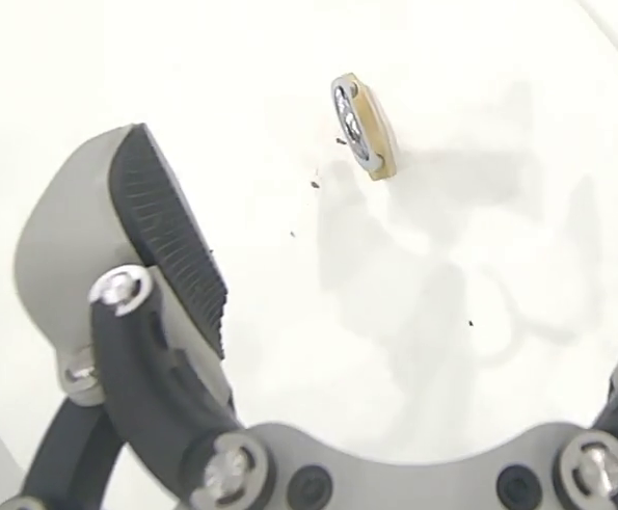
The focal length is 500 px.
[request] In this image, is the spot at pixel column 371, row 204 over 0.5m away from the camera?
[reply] No
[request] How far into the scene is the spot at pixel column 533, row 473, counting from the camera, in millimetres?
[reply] The spot at pixel column 533, row 473 appears at a camera distance of 63mm.
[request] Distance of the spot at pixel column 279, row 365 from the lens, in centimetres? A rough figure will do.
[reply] The spot at pixel column 279, row 365 has a depth from the camera of 26cm.
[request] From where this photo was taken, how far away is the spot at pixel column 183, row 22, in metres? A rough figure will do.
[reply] The distance between the lens and the spot at pixel column 183, row 22 is 0.24m.
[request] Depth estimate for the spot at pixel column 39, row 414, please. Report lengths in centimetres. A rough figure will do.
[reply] The spot at pixel column 39, row 414 is at a depth of 30cm.
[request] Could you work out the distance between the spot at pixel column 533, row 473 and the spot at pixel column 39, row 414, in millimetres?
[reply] The real-world distance between the spot at pixel column 533, row 473 and the spot at pixel column 39, row 414 is approximately 288mm.
